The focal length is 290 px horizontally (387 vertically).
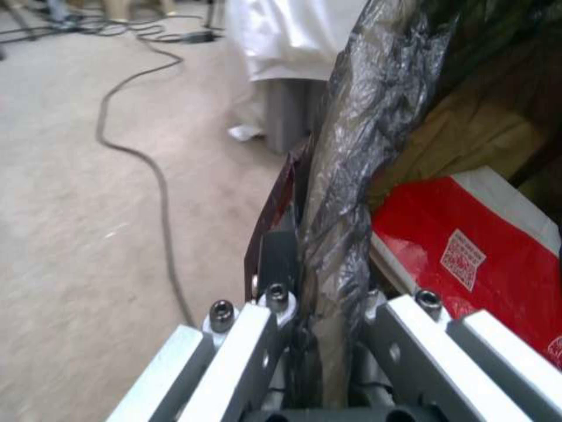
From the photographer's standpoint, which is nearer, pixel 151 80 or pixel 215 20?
pixel 151 80

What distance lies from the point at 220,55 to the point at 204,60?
0.08 metres

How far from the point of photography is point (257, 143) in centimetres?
83.8

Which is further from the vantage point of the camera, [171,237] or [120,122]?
[120,122]

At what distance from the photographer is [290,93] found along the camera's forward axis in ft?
2.44

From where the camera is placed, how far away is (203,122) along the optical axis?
35.43 inches

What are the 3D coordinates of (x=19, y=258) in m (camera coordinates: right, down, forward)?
(-0.489, 0.062, 0.527)

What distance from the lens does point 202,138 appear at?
0.84 metres

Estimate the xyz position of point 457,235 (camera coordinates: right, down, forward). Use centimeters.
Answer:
(14.0, 1.2, 22.4)

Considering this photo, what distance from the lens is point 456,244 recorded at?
8.83 inches

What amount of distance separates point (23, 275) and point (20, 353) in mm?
133

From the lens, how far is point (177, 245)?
1.900 feet

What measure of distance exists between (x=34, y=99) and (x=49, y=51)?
41.2 centimetres

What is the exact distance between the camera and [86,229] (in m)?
0.58

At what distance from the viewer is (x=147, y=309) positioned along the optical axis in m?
0.48

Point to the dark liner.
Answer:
(352, 176)

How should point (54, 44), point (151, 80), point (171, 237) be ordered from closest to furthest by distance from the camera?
point (171, 237)
point (151, 80)
point (54, 44)

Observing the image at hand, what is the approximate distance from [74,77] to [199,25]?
2.427ft
